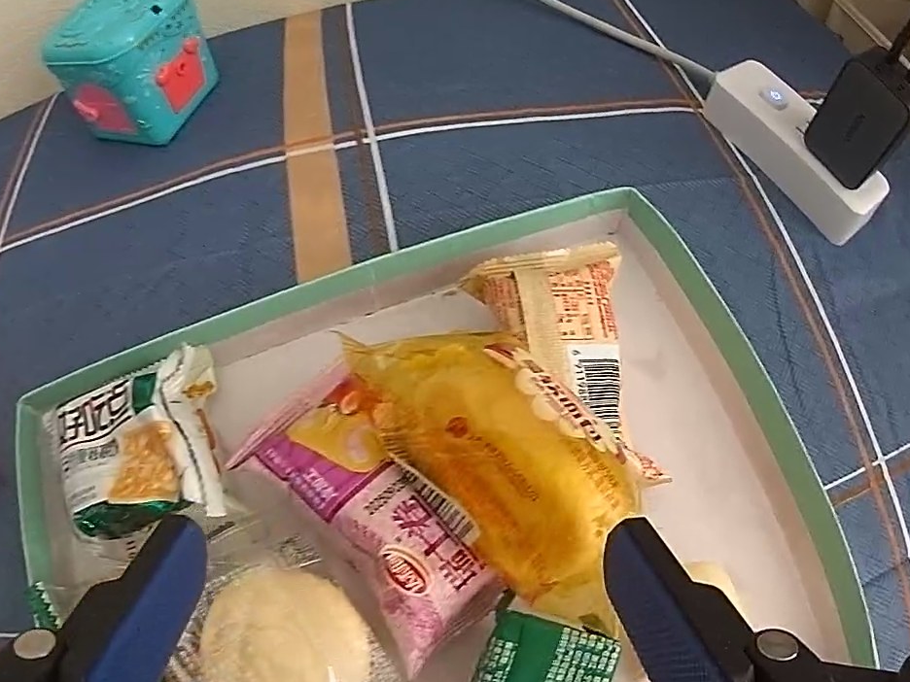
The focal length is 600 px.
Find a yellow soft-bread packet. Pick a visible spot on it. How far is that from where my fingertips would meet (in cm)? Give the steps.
Where the fingertips would meet: pixel (403, 522), depth ≈ 12.9 cm
Yellow soft-bread packet: pixel (467, 412), depth ≈ 16.3 cm
Forward = object depth - fingertip depth = 16.3 - 12.9 = 3.4 cm
Right of the fingertips ≈ 1.8 cm
Down from the fingertips ≈ -2.2 cm
Straight-line distance = √(forward² + right² + down²) = √(3.4² + 1.8² + (-2.2)²) = 4.4 cm
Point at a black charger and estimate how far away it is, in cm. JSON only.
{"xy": [877, 101], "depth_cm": 19.3}
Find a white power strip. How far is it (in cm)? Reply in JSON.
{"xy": [753, 105], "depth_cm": 26.9}
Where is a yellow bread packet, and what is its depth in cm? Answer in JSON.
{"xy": [547, 298], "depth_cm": 21.0}
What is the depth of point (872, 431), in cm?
21.4
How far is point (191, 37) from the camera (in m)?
0.308
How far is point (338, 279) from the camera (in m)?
0.241
